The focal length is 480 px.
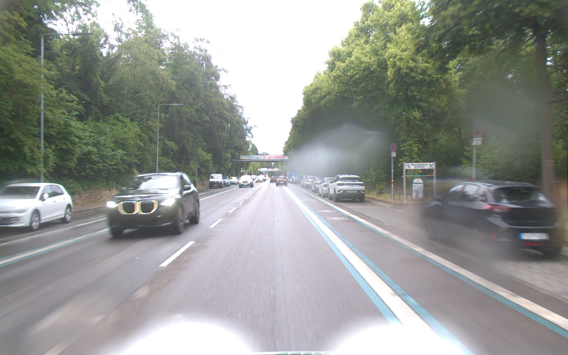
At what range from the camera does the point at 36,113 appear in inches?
1018

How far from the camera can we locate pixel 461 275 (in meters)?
7.40

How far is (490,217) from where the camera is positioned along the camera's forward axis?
9085 millimetres

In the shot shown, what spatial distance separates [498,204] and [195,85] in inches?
1972

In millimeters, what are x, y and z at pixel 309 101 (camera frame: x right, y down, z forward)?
(1885, -6175, 42344)

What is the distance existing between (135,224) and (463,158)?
29272 mm

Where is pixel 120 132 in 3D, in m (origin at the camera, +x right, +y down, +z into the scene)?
(-11.94, -2.83, 33.86)

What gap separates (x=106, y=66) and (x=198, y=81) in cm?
1809

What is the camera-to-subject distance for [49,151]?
76.0 feet

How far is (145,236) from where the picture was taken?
12751 millimetres

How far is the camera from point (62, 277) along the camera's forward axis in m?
7.52

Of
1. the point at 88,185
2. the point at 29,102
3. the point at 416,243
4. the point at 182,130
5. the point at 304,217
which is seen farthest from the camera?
the point at 182,130

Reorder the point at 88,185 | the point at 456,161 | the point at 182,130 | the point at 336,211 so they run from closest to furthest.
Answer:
the point at 336,211 < the point at 88,185 < the point at 456,161 < the point at 182,130

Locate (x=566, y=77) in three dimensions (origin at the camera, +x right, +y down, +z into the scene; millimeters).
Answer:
(12513, -4166, 21505)

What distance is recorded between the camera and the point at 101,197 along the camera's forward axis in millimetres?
32121

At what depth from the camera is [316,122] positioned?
44664mm

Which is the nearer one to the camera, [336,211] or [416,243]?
[416,243]

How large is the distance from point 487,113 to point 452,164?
181 inches

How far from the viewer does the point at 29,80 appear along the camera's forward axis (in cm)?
2018

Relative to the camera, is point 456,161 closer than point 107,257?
No

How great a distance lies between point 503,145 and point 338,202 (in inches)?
392

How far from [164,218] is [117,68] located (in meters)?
29.4

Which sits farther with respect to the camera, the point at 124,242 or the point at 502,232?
the point at 124,242
